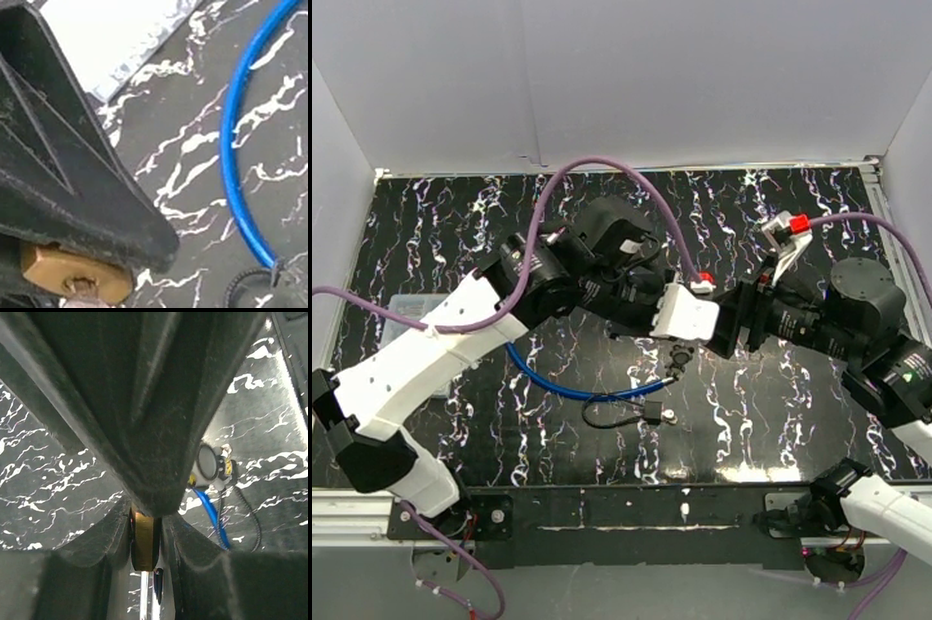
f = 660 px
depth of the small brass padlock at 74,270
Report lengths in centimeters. 16.4 centimeters
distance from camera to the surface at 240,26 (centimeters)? 61.0 centimeters
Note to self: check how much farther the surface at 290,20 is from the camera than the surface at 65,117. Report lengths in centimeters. 40.5 centimeters
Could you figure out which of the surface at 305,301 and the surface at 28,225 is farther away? the surface at 28,225
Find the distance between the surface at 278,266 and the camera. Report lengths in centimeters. 47.2 centimeters
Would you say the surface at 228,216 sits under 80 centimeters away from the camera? yes
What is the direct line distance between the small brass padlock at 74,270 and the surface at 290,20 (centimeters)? 46.5 centimeters
